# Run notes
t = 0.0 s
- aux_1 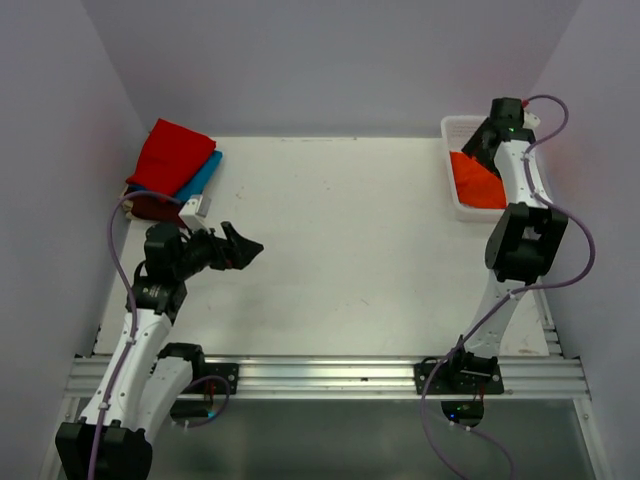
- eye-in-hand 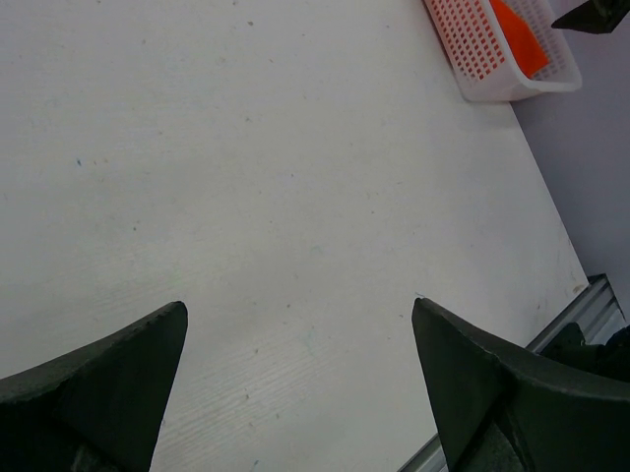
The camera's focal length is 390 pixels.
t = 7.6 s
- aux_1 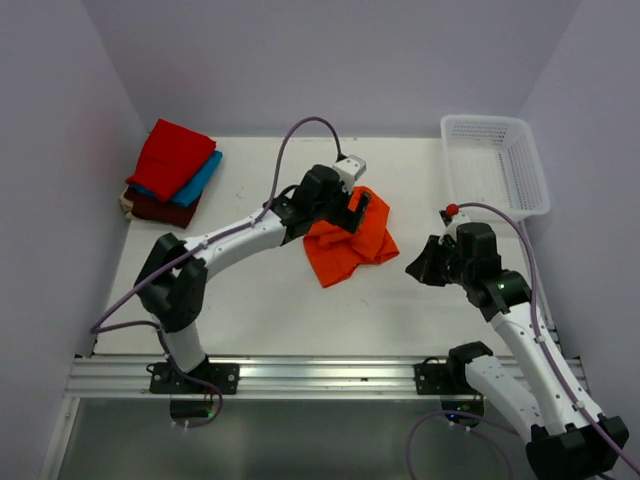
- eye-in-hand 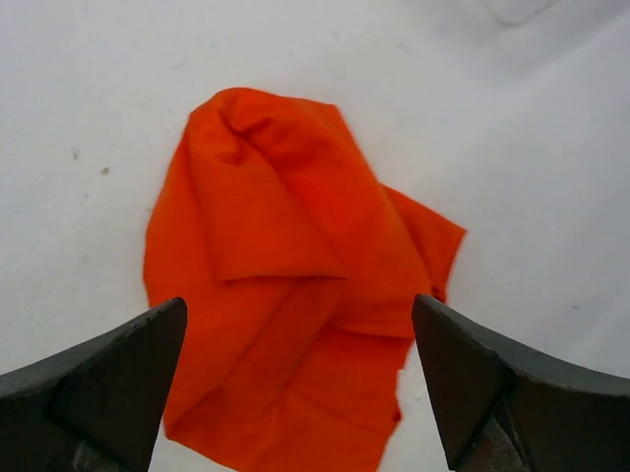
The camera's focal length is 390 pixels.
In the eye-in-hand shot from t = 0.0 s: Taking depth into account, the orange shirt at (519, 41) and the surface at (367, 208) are 20.7 inches apart.
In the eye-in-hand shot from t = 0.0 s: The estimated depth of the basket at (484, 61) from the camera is 22.3 inches.
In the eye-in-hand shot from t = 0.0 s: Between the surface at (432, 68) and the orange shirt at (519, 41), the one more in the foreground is the surface at (432, 68).
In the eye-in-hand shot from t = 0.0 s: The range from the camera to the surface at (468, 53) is 23.3 inches.
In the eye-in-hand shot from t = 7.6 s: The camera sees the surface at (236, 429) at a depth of 10.2 inches.
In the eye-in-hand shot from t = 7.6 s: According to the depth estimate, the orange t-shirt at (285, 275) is 9.7 inches from the camera.
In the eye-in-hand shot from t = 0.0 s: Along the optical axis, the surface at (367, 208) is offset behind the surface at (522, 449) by 14.5 inches.
